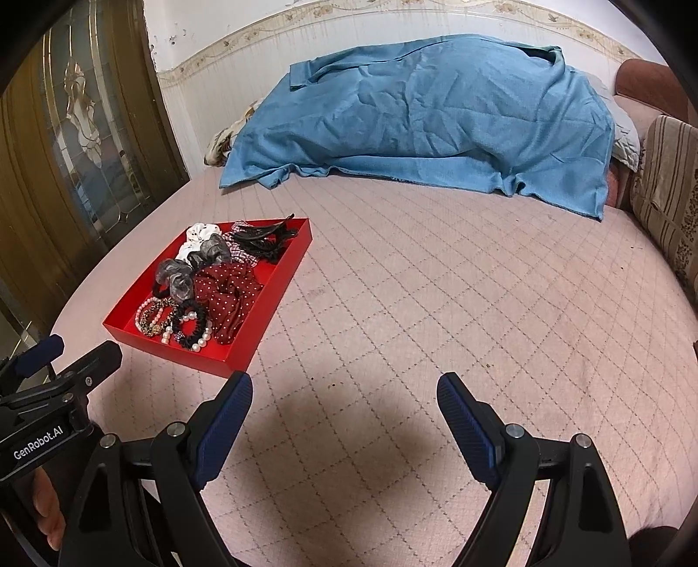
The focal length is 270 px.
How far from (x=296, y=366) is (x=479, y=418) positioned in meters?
0.179

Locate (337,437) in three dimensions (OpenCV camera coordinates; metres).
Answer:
(-0.005, 0.100, 0.179)

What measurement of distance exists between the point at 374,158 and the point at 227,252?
1.317 feet

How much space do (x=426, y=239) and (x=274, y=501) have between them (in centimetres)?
34.2

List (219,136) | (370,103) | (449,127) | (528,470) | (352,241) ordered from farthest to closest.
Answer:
(219,136) > (370,103) > (449,127) > (352,241) > (528,470)

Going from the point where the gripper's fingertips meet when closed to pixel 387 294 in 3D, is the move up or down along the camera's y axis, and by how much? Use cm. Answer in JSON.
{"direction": "up", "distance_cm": 4.4}

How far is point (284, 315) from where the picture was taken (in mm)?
277

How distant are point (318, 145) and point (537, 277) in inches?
20.52

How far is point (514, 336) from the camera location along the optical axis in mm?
220

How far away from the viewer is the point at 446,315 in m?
0.252

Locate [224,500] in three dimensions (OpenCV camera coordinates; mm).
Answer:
(-92, 152, 147)

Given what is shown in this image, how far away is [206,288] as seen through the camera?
0.835 ft

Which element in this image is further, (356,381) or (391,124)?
(391,124)

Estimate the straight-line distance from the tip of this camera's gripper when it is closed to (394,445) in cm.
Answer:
8.4

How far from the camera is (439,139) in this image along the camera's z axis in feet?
1.487

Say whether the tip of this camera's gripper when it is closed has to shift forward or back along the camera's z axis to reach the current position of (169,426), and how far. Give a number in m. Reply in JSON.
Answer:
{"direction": "back", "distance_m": 0.063}

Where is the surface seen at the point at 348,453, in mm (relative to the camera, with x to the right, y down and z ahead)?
(3, 108, 169)

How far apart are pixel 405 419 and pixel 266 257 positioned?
261mm

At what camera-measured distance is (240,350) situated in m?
0.219

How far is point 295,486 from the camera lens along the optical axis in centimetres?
15.5

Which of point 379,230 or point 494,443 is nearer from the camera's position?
point 494,443

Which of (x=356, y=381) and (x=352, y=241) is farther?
(x=352, y=241)

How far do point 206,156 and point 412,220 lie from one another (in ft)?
2.794

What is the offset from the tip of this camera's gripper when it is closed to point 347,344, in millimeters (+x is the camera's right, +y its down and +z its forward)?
(2, 3, 112)

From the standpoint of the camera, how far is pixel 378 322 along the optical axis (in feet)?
0.841

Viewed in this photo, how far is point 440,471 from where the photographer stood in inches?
5.87

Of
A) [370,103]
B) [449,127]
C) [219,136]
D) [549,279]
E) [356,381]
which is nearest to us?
[356,381]
